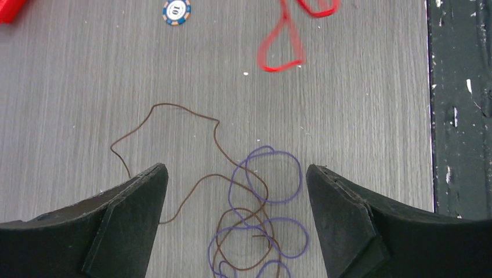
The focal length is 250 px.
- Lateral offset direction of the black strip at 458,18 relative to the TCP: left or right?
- Confirmed: right.
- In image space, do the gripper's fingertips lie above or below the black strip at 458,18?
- The gripper's fingertips appear below the black strip at 458,18 in the 2D image.
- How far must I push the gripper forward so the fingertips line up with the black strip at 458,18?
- 170mm ahead.
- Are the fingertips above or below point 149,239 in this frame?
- In the frame, the fingertips are above point 149,239.
